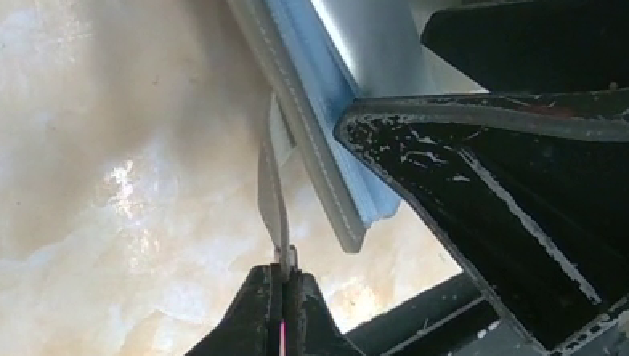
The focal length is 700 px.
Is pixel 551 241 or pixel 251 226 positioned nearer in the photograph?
pixel 551 241

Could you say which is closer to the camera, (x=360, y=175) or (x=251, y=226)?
(x=360, y=175)

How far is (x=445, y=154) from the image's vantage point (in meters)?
0.170

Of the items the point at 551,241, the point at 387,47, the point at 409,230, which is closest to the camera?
the point at 551,241

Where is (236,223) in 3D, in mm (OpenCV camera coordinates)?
(-25, 14, 217)

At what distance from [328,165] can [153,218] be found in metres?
0.053

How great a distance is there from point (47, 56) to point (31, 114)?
0.015 meters

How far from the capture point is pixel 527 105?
15.4cm

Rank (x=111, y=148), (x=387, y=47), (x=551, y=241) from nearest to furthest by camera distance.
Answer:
(x=551, y=241) < (x=111, y=148) < (x=387, y=47)

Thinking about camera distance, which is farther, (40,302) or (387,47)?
(387,47)

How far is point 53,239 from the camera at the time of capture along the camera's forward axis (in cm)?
17.9

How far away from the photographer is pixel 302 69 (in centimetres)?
17.7

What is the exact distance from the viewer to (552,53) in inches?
8.09

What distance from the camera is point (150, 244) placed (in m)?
0.199

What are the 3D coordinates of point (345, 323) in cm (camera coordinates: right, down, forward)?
(1.1, 5.4, 25.9)

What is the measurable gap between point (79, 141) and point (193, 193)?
39 mm

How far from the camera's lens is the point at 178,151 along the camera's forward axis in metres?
0.199

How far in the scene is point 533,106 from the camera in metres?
0.152

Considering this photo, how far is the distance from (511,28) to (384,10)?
3.8 cm

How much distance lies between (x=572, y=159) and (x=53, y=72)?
0.124 metres

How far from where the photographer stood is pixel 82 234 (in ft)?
0.605

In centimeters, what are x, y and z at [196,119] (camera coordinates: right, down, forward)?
(-3.4, -1.7, 20.0)
